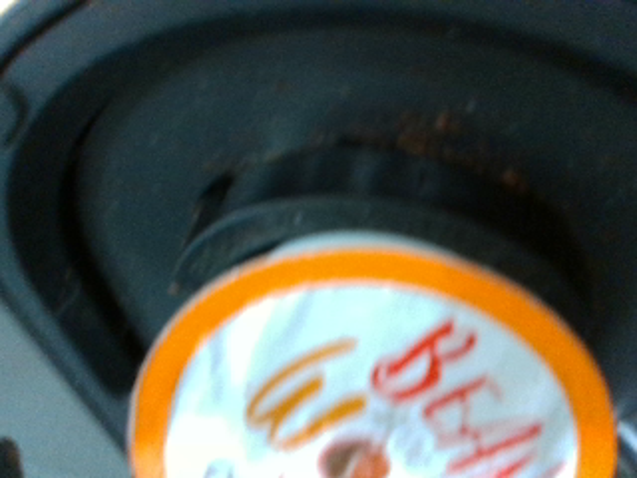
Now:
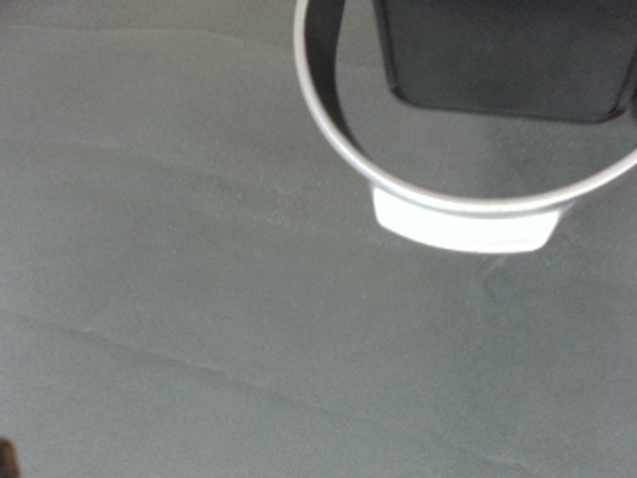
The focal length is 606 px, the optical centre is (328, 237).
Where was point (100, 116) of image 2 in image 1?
out of view
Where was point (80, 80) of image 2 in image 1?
out of view
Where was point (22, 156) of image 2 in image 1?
out of view
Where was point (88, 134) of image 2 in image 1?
out of view
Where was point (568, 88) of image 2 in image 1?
out of view
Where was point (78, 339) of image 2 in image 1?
out of view
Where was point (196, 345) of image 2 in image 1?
out of view
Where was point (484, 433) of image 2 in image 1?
out of view
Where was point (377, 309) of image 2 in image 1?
out of view
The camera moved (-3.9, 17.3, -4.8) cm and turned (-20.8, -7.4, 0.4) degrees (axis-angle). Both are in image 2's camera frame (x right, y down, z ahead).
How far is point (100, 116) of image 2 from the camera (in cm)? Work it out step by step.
Same point in image 1: out of view, so can't triangulate
Estimated depth ≈ 50.6 cm
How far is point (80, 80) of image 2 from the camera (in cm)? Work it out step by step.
Same point in image 1: out of view, so can't triangulate
Estimated depth ≈ 53.4 cm
